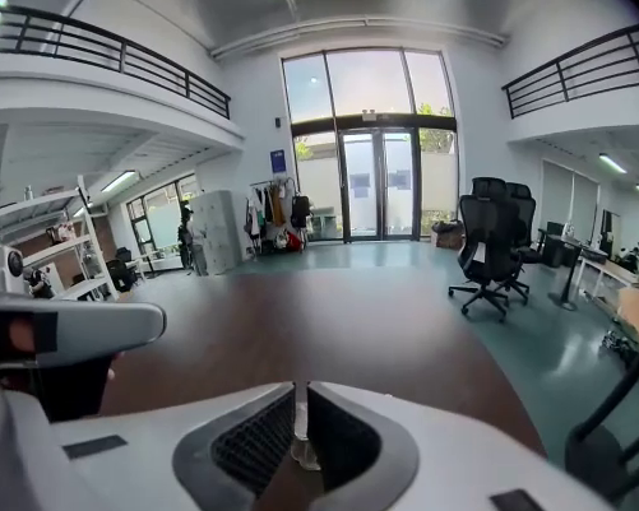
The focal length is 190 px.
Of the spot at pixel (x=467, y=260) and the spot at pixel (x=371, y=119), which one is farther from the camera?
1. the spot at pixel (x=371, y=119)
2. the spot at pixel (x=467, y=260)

1.

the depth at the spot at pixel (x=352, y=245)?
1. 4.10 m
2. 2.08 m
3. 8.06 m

1.

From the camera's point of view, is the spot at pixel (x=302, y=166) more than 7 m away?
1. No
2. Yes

1.

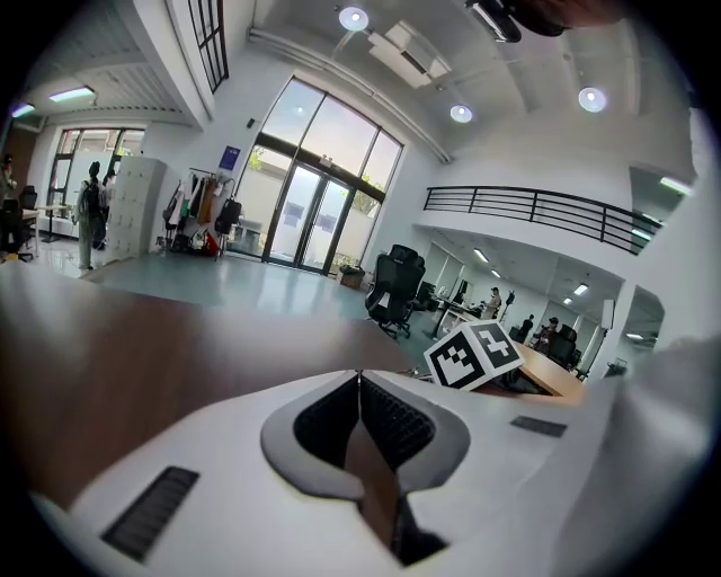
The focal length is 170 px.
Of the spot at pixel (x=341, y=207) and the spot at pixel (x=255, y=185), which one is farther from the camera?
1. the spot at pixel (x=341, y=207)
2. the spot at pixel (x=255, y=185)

1.

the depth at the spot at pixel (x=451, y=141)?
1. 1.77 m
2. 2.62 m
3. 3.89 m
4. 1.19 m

3.

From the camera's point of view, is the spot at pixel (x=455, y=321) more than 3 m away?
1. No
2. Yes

2.

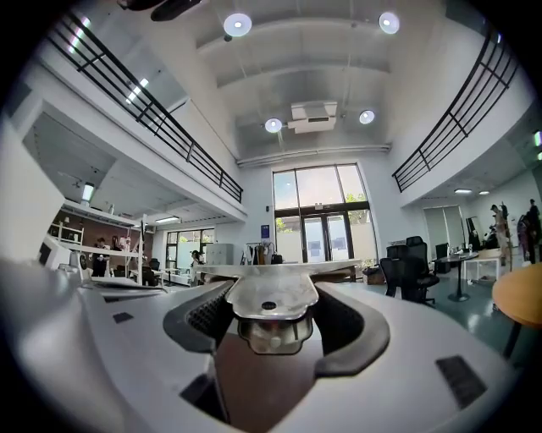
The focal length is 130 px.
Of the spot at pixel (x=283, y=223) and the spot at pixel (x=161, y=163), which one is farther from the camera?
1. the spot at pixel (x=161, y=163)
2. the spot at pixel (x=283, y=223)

2.

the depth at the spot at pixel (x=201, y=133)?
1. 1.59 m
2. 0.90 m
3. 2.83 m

3.

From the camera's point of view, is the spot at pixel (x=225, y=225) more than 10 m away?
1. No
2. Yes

1.

